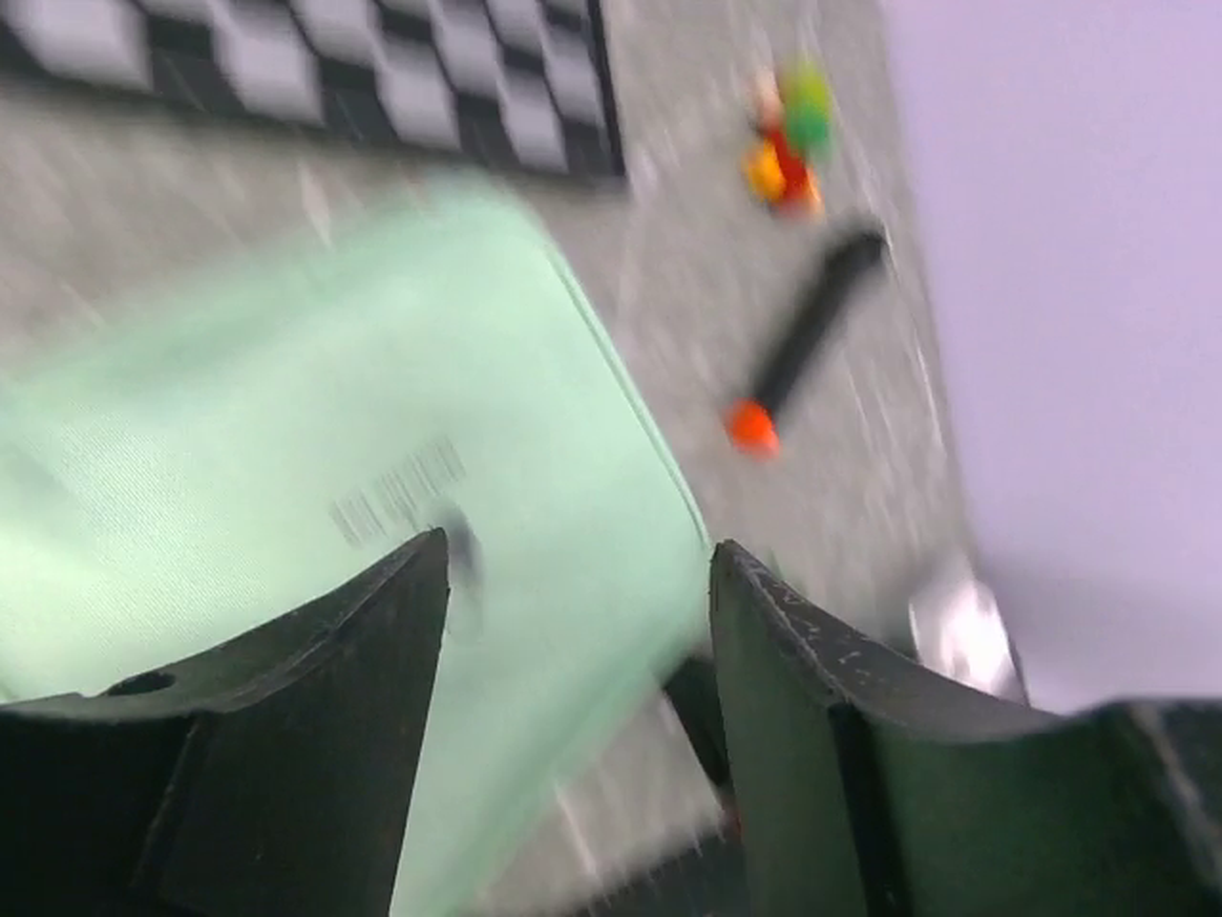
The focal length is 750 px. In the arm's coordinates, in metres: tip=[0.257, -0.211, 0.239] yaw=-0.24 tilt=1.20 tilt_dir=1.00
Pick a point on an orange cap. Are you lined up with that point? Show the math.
Orange cap: pixel (749, 425)
Where the gripper would land if lowered straight down: (271, 579)
Gap right in the image ≈ 0.299 m
Gap up in the image ≈ 0.116 m
Image right, in the arm's axes = (cos(yaw), sin(yaw)) = (cos(-0.24), sin(-0.24)) = (0.971, -0.238)
Image up, in the arm's axes = (-sin(yaw), cos(yaw)) = (0.238, 0.971)
Move = gap right * image right + gap up * image up = 0.299 * (0.971, -0.238) + 0.116 * (0.238, 0.971) = (0.318, 0.041) m
Target = tip + move = (0.257, -0.211) + (0.318, 0.041) = (0.575, -0.170) m
Distance to move = sqrt(0.318^2 + 0.041^2) = 0.321 m
Lined up (within 0.02 m)? 0.321 >= 0.02, so no
